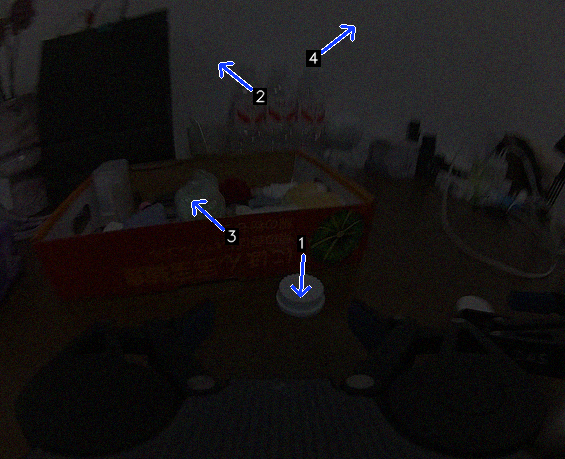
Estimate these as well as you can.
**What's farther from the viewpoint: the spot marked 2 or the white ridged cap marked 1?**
spot marked 2

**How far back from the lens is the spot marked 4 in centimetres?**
47.1

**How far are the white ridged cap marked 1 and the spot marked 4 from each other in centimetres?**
58.7

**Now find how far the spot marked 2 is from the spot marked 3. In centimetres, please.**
32.7

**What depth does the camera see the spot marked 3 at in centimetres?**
30.9

